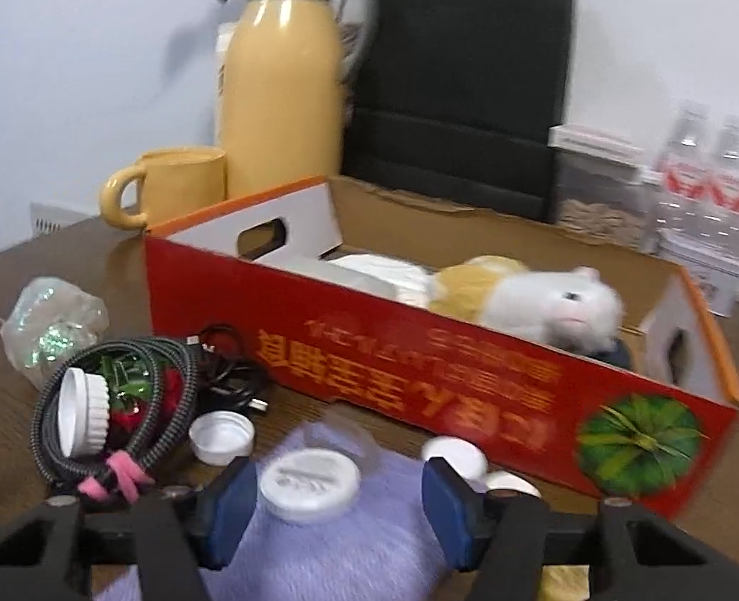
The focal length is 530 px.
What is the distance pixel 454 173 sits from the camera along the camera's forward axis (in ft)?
1.985

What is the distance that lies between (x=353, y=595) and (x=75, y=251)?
0.435 meters

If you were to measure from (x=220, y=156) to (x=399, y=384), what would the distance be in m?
0.372

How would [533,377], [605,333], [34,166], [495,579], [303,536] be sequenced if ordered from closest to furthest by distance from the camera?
[495,579] → [303,536] → [533,377] → [605,333] → [34,166]

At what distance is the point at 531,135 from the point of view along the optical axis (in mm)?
548

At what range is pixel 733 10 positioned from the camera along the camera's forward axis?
1.552 ft

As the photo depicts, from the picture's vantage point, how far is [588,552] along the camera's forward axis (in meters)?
0.083

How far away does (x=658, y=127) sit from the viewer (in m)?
0.580

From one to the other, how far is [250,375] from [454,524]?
19.8 centimetres

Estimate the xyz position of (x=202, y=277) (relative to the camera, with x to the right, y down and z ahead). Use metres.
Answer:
(-0.092, -0.014, 0.279)

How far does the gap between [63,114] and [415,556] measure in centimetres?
123.8

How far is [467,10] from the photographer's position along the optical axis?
539 mm

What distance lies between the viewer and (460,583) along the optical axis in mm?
177

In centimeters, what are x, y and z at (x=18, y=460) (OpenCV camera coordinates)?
(-16.8, 7.4, 20.2)

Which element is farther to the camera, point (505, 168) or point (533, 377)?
point (505, 168)

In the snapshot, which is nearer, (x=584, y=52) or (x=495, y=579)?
(x=495, y=579)

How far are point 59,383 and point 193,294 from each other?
0.305 feet

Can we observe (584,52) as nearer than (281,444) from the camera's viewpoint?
No

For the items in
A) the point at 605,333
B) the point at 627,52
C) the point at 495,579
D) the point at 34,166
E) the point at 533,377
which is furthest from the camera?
the point at 34,166

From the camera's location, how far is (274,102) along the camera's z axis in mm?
513

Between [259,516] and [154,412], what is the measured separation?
0.062m

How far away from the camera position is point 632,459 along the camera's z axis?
21.1 cm

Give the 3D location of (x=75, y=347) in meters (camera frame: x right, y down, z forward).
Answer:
(-0.151, 0.022, 0.240)
